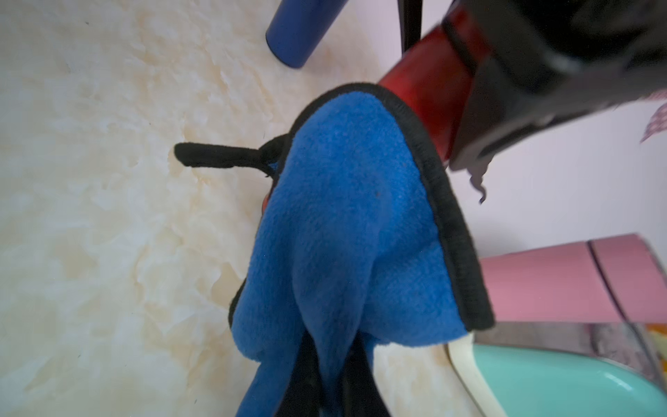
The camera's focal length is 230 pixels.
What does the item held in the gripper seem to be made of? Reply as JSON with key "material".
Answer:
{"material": "fabric"}
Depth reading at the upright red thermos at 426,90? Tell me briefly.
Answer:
Around 9.9 cm.
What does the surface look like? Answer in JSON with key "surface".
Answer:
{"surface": "cream, marble-patterned"}
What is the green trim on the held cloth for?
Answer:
The trim is black, not green.
